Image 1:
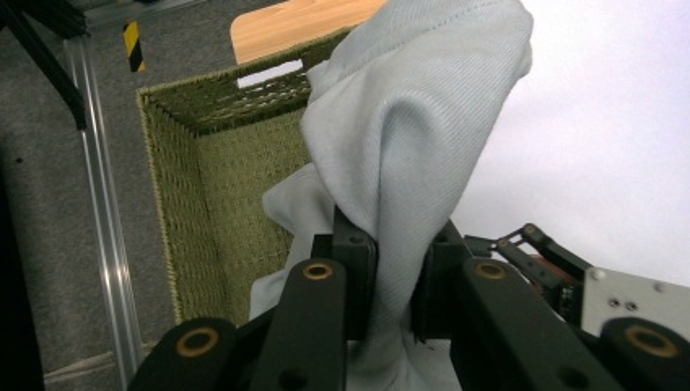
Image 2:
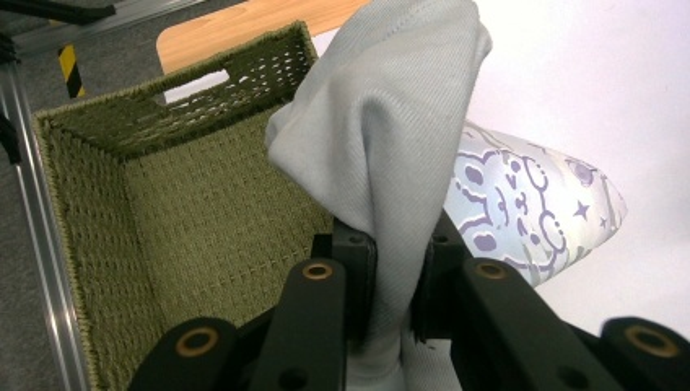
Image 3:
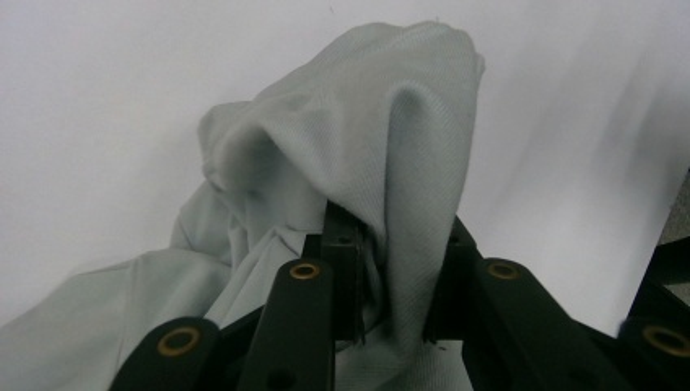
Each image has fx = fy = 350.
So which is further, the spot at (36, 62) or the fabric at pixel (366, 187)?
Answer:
The spot at (36, 62)
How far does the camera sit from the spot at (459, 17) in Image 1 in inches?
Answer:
~3.5 inches
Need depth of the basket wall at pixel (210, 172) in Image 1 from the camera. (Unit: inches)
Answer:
~17.9 inches
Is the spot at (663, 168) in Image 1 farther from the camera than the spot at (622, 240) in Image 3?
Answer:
Yes
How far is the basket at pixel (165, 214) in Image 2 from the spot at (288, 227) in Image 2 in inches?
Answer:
~5.7 inches
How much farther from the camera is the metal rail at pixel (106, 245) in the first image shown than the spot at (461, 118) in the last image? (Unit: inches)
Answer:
41.7 inches
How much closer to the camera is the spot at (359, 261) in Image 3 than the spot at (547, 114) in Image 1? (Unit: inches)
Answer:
14.0 inches
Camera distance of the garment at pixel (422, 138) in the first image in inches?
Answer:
~3.0 inches
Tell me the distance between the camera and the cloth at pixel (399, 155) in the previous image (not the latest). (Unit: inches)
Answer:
~3.1 inches
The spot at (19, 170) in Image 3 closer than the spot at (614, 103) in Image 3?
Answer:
Yes
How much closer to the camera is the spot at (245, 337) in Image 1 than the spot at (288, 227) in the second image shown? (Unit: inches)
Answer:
13.1 inches
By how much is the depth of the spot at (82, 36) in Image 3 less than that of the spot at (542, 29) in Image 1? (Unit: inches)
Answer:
8.8 inches
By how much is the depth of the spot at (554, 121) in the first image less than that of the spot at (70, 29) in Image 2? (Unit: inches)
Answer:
29.2 inches
